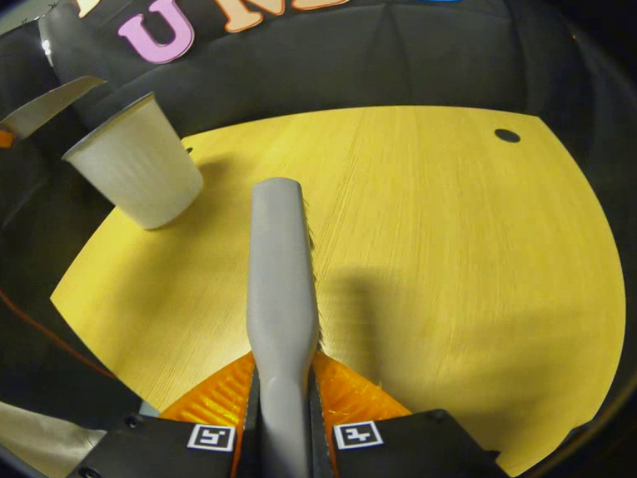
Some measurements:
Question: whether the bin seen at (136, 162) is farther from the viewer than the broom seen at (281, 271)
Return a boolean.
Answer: True

